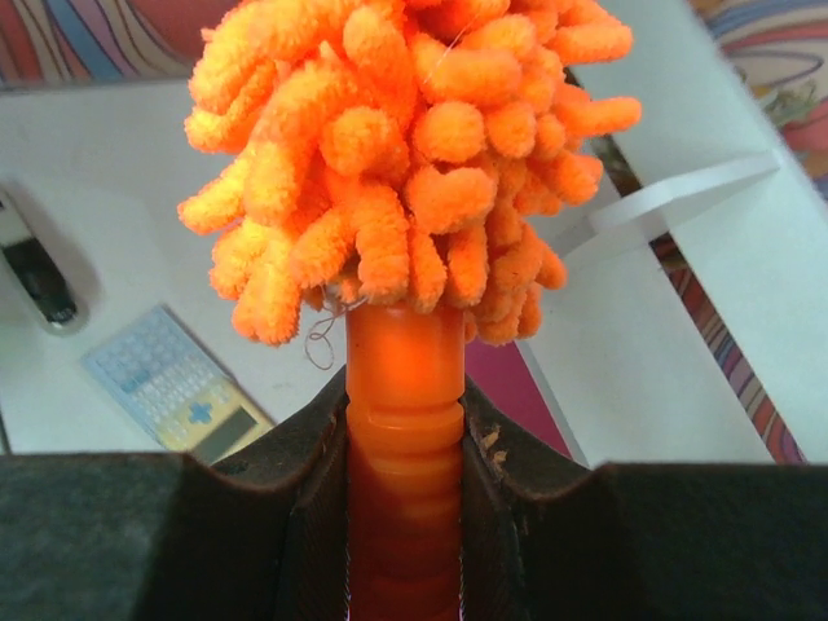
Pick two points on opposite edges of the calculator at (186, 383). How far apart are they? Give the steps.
True span ≈ 8.1 cm
Endpoints: (141, 426), (212, 359)
Apparent span = √((212 − 141)² + (426 − 359)²) = 98 px
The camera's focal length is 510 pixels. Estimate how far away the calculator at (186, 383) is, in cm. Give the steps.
Depth = focal length × true span / apparent span = 510 × 8.1 / 98 = 42.2 cm
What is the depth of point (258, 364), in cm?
50.3
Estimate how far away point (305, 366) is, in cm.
51.9
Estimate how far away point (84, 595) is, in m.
0.03
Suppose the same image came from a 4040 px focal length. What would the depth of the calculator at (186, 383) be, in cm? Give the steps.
Depth = focal length × true span / apparent span = 4040 × 8.1 / 98 = 333.9 cm
